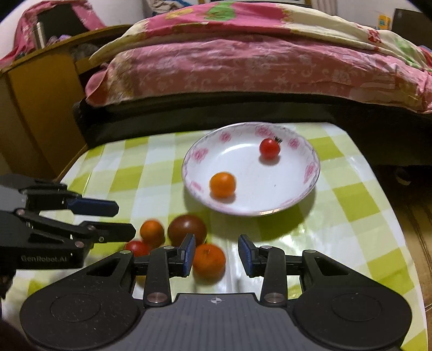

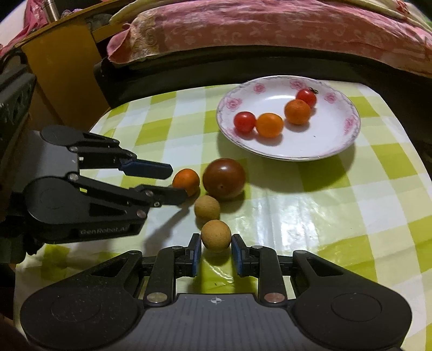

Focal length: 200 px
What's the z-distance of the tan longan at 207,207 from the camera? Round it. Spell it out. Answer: Eighteen centimetres.
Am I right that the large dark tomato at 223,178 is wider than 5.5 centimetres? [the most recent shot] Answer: No.
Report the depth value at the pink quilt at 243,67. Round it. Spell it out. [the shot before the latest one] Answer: Thirty centimetres.
